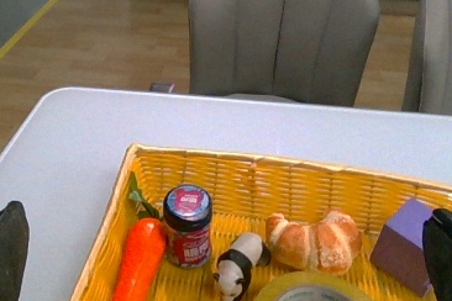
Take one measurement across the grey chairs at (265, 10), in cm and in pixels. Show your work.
True size ≈ 37.8 cm
Endpoints: (190, 4), (378, 20)
Apparent size = sqrt((378 - 190)^2 + (20 - 4)^2) = 189 px
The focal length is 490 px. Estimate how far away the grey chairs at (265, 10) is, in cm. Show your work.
Depth = focal length * true size / apparent size = 490 * 37.8 / 189 = 98.0 cm
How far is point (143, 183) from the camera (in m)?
0.568
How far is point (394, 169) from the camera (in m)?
0.671
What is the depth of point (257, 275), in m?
0.501
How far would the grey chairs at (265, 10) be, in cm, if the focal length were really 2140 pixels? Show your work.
Depth = focal length * true size / apparent size = 2140 * 37.8 / 189 = 428.0 cm
